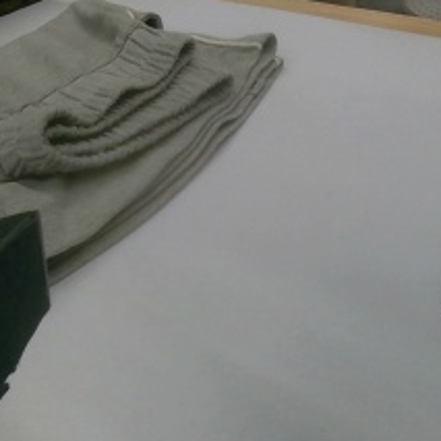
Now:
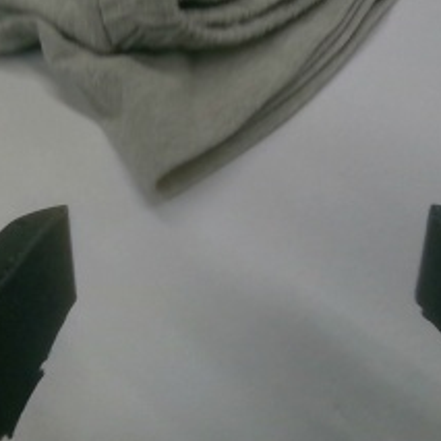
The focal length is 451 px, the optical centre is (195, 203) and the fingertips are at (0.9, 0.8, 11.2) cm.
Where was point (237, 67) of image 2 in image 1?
[105, 183]
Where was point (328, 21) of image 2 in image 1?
[180, 144]
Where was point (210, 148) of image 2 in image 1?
[73, 246]
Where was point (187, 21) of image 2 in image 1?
[54, 152]
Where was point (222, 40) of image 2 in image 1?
[87, 164]
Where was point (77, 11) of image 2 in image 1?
out of view
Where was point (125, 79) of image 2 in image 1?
[7, 199]
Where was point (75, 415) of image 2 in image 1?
out of view
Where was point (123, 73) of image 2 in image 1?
[7, 194]
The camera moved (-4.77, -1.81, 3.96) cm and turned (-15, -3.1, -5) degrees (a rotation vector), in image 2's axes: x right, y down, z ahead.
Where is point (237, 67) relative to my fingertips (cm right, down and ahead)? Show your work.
Match in image 1: (105, 183)
Lens distortion: small
With the camera's turn undone = (105, 183) rotated by (15, 3.1, 5) degrees = (134, 54)
Disparity in x = 134 - 237 = -103 px
Pixels from centre = 134 - 195 = -61 px
Depth = (focal length · move right - pixels from centre · move ahead) / disparity = (451 · (-4.77) - (-61) · 3.96) / (-103) = (-2151.27 - (-241.56)) / (-103) = -1909.71 / (-103) = 18.5 cm
Right of the camera = (x - centre x) · depth / focal length = (237 - 195) · 18.5 / 451 = 1.7 cm
Down from the camera = (y - centre y) · depth / focal length = (67 - 203) · 18.5 / 451 = -5.6 cm
From the fingertips = (right, down, depth) - fingertips = (1.7, -5.6, 18.5) - (0.9, 0.8, 11.2) = (0.8, -6.4, 7.3) cm
Between the fingers? no
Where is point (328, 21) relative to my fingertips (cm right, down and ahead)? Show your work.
Match in image 1: (180, 144)
Lens distortion: small
With the camera's turn undone = (180, 144) rotated by (15, 3.1, 5) degrees = (215, 17)
Disparity in x = 215 - 328 = -113 px
Pixels from centre = 215 - 195 = 20 px
Depth = (focal length · move right - pixels from centre · move ahead) / disparity = (451 · (-4.77) - 20 · 3.96) / (-113) = (-2151.27 - 79.2) / (-113) = -2230.47 / (-113) = 19.7 cm
Right of the camera = (x - centre x) · depth / focal length = (328 - 195) · 19.7 / 451 = 5.8 cm
Down from the camera = (y - centre y) · depth / focal length = (21 - 203) · 19.7 / 451 = -7.9 cm
From the fingertips = (right, down, depth) - fingertips = (5.8, -7.9, 19.7) - (0.9, 0.8, 11.2) = (4.9, -8.7, 8.5) cm
Between the fingers? no
